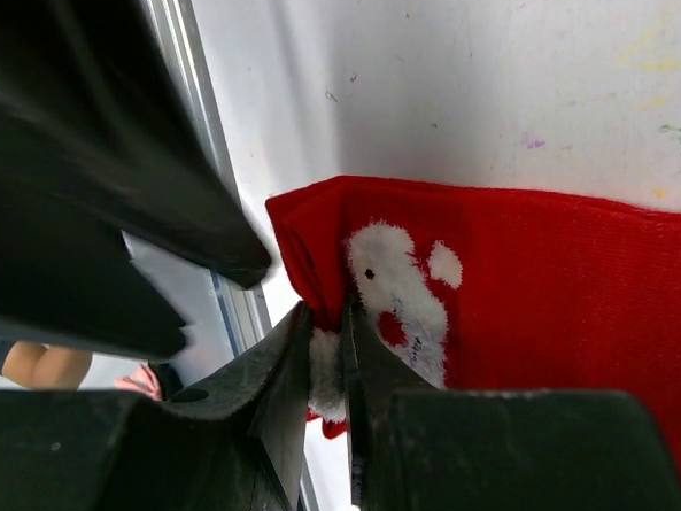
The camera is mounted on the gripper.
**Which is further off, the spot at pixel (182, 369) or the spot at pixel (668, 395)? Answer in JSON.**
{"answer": "spot at pixel (182, 369)"}

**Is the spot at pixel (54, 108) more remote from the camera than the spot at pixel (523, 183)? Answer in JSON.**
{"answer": false}

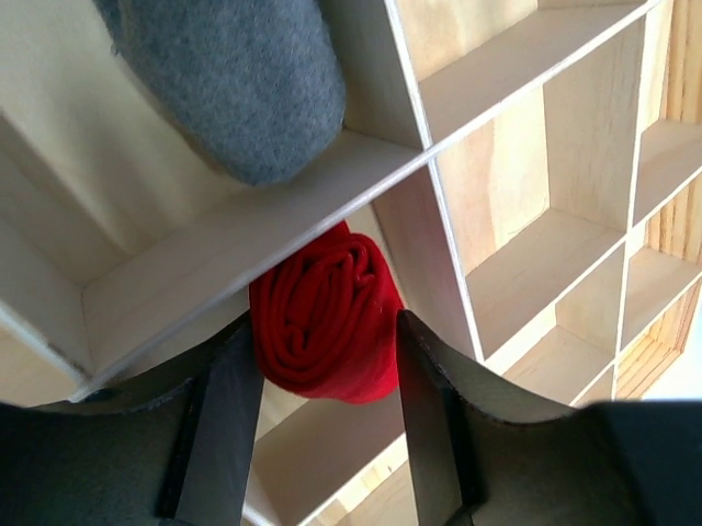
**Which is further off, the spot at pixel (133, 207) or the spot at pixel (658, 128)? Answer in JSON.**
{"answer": "spot at pixel (658, 128)"}

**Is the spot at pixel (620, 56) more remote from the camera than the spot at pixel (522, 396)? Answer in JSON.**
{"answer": true}

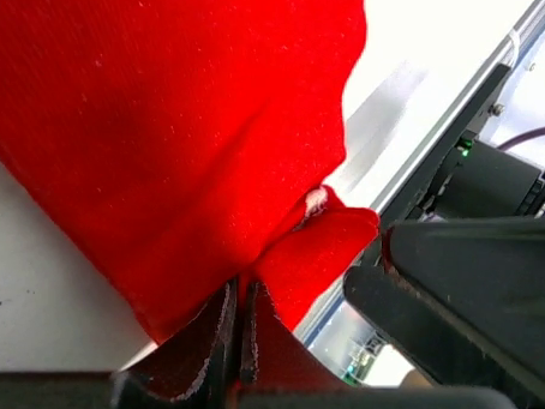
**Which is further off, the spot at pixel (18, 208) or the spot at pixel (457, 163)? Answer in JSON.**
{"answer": "spot at pixel (457, 163)"}

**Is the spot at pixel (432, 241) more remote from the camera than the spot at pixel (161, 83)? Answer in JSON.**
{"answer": true}

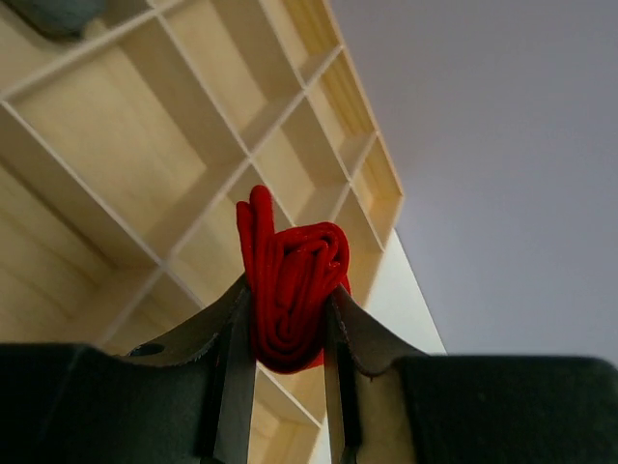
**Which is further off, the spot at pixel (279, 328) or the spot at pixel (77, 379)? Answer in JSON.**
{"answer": "spot at pixel (279, 328)"}

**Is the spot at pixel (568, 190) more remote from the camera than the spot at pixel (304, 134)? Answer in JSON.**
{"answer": true}

